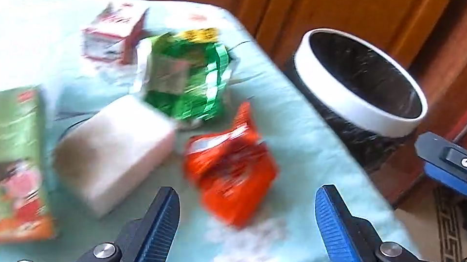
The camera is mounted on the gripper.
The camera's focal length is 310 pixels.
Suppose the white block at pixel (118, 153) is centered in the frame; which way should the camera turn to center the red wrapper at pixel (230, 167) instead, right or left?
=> right
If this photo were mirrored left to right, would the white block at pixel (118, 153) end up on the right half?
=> yes
